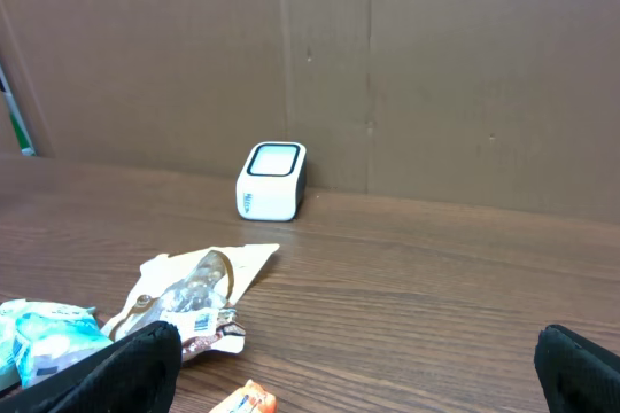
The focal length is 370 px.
### How far must I translate sideways so my jaws align with the barcode at (x=204, y=319)? Give it in centimetres.
13.3 to the left

### How deep is the barcode at (x=204, y=319) relative to the fingertips, in the gripper's pointing direction? Give it in centimetres.
17.3

